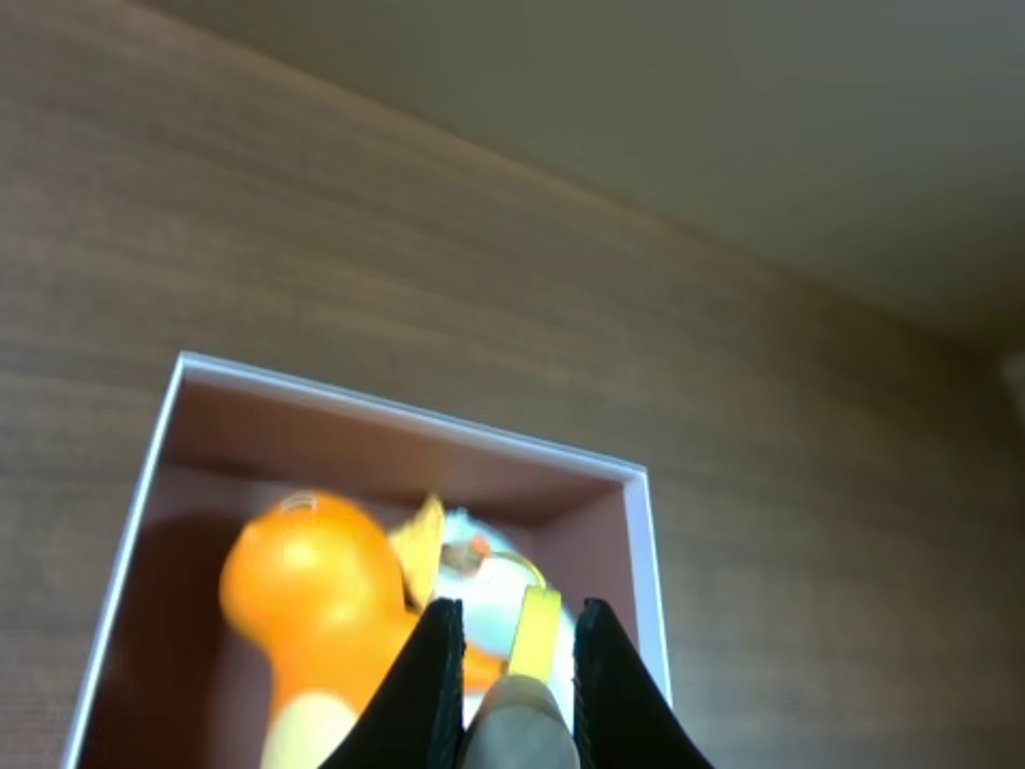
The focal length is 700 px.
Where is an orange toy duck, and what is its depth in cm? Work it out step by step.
Location: (312, 587)
Opposite edges: (255, 643), (406, 606)
Apparent size = sqrt((406 - 255)**2 + (643 - 606)**2) = 155 px
Real size ~ 5.4 cm
Depth = focal length * real size / apparent size = 700 * 5.4 / 155 = 24.4 cm
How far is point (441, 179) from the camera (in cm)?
45.5
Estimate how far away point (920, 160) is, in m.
0.536
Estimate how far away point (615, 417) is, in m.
0.446
